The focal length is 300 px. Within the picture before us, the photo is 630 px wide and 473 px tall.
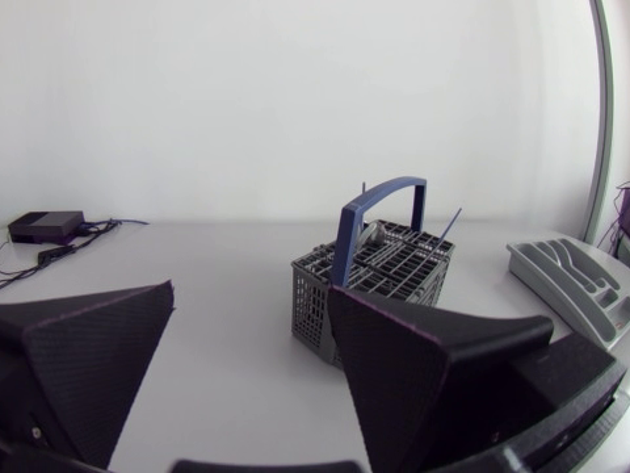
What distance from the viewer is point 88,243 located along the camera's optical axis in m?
0.584

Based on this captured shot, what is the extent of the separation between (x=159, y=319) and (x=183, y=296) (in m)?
0.417

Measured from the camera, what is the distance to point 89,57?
1.661 ft

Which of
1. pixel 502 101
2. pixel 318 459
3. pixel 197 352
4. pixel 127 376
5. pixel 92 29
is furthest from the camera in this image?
pixel 502 101

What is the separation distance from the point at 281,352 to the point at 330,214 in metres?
0.489

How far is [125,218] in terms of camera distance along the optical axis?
2.355 ft

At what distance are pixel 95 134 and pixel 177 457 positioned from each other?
779 millimetres

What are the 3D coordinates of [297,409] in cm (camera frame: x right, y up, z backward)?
(-1.3, -19.5, -29.6)

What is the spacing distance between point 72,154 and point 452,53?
3.676 ft

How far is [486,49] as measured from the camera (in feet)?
2.179

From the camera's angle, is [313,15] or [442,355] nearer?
[442,355]

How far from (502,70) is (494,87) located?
75mm

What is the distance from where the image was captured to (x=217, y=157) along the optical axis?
0.693 m

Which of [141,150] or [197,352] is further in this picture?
[141,150]

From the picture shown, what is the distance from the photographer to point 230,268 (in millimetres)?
562

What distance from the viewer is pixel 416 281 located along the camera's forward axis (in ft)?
1.106

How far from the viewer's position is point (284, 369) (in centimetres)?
35.1

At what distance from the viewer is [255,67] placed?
2.018 ft

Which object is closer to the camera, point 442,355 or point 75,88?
point 442,355

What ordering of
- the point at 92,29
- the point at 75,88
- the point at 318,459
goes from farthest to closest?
the point at 75,88, the point at 92,29, the point at 318,459

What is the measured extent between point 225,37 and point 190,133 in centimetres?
25.7

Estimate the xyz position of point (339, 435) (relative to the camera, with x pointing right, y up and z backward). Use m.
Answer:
(0.035, -0.212, -0.267)

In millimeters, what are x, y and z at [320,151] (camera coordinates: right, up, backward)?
(18, 212, -731)
